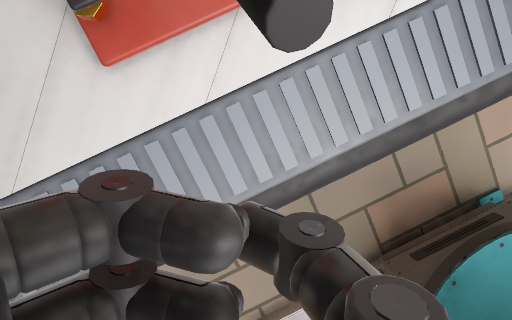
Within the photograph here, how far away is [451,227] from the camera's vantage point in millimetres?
892

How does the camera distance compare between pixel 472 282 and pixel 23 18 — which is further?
pixel 472 282

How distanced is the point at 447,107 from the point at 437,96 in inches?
3.66

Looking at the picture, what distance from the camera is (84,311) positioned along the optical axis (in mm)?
87

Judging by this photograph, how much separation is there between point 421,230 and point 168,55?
81.8cm

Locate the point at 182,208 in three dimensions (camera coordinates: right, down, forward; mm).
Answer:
(-15, 10, 82)

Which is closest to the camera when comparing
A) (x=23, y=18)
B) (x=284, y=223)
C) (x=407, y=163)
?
(x=284, y=223)

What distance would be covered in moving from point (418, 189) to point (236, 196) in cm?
69.8

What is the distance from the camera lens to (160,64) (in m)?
0.311

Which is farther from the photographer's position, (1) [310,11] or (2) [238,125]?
(2) [238,125]

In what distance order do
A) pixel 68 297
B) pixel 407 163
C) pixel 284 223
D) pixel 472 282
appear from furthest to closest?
1. pixel 407 163
2. pixel 472 282
3. pixel 284 223
4. pixel 68 297

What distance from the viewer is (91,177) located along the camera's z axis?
0.091m

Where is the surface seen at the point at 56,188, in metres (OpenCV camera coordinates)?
(-0.159, 0.023, 0.320)

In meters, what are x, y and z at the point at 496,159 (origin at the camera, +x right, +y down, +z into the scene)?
(0.561, -0.001, 0.935)

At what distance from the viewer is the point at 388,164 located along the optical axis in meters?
0.898

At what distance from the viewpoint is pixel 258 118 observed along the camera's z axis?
0.332 m

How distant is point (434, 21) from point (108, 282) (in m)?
0.340

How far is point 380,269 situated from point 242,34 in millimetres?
739

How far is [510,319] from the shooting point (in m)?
0.719

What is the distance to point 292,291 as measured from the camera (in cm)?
10.9

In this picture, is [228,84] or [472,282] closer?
[228,84]

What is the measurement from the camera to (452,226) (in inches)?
35.15

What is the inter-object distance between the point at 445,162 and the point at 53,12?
0.862 m
